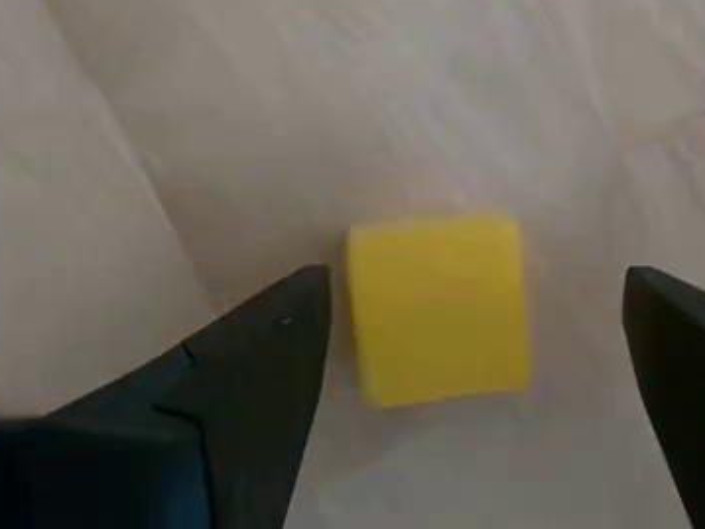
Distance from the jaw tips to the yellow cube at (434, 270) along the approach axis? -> about 0.011 meters
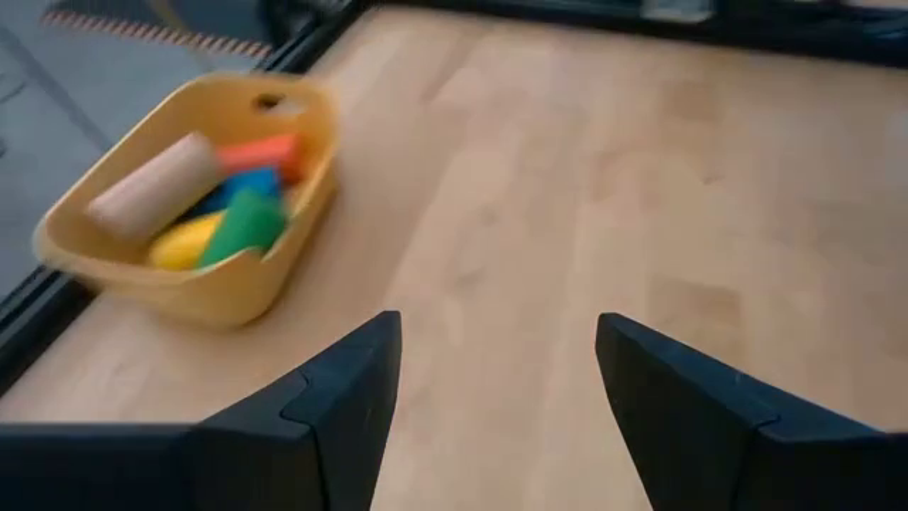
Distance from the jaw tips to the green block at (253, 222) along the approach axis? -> about 0.120 meters
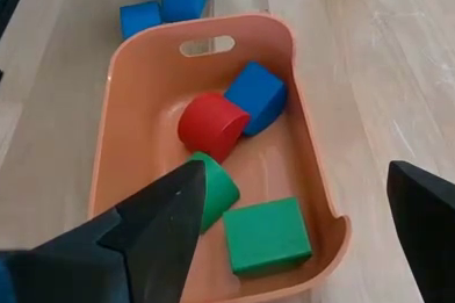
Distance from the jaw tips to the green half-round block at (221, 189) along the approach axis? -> about 0.076 meters
